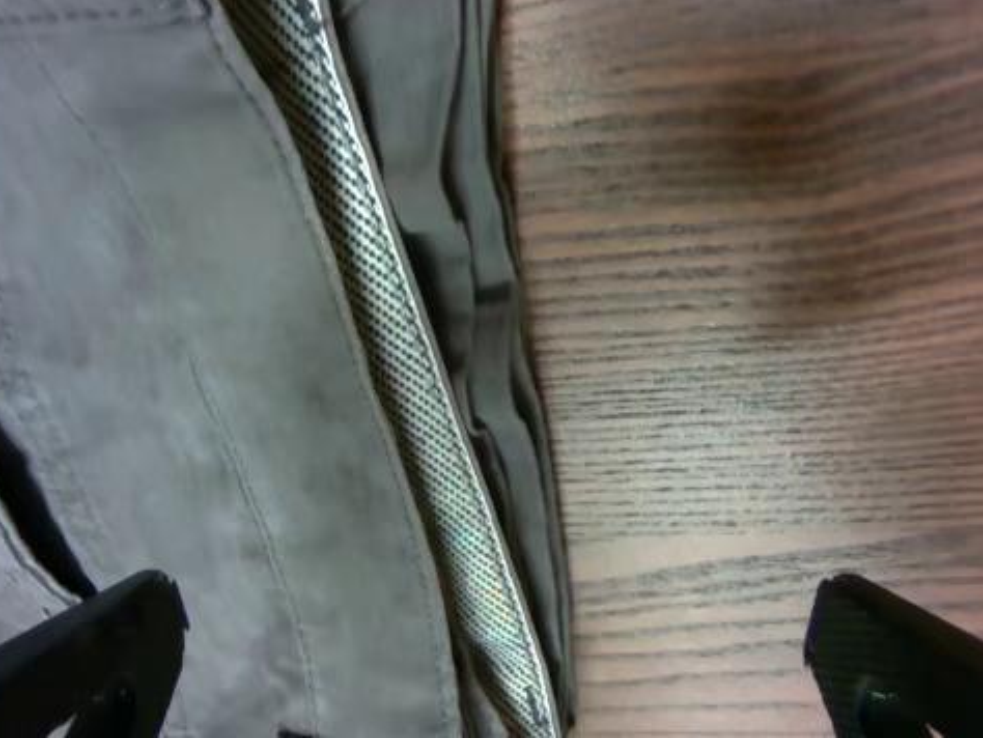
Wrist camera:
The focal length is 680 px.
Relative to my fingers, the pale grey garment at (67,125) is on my left.
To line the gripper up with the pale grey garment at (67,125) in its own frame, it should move 8.0 centimetres to the left and 6.0 centimetres up.
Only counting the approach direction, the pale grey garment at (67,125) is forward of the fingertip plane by 5.9 centimetres.
